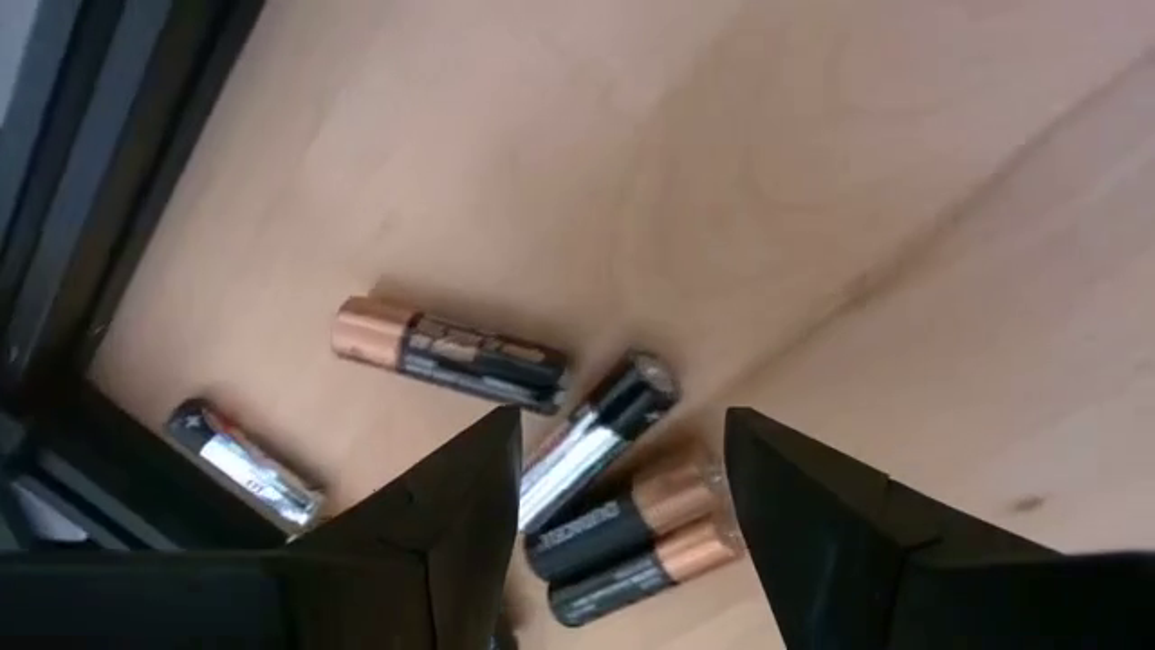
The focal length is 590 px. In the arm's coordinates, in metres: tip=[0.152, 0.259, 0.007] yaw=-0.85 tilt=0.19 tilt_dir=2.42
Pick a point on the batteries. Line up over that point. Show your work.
Batteries: pixel (603, 524)
Spot straight below the gripper: (640, 414)
Offset right in the picture ≈ -0.007 m
Offset up in the picture ≈ -0.026 m
Picture right, in the arm's axes = (cos(yaw), sin(yaw)) = (cos(-0.85), sin(-0.85)) = (0.660, -0.751)
Picture up, in the arm's axes = (-sin(yaw), cos(yaw)) = (0.751, 0.660)
Move = offset right × picture right + offset up × picture up = -0.007 × (0.660, -0.751) + (-0.026) × (0.751, 0.660) = (-0.024, -0.012) m
Goal = tip + move = (0.152, 0.259) + (-0.024, -0.012) = (0.128, 0.247) m
Length of the move = √((-0.024)² + (-0.012)²) = 0.027 m
Lined up already (within 0.02 m)? 0.027 ≥ 0.02, so no
